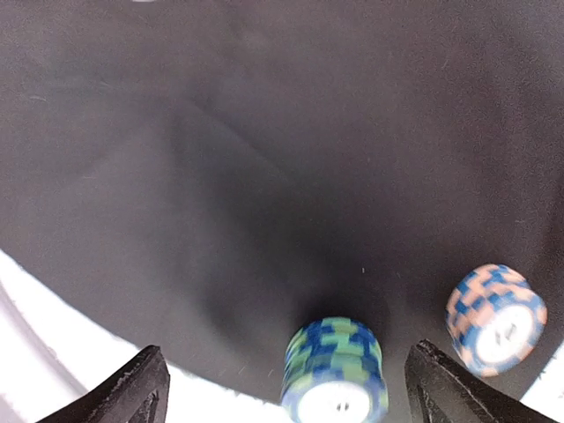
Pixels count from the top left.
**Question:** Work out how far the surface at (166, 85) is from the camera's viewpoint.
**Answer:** 0.099 m.

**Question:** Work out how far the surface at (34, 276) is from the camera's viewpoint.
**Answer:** 0.126 m.

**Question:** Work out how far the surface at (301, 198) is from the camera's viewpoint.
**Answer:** 0.104 m.

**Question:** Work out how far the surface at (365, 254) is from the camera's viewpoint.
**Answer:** 0.106 m.

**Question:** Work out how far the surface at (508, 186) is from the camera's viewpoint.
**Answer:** 0.094 m.

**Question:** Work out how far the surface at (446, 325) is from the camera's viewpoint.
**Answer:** 0.109 m.

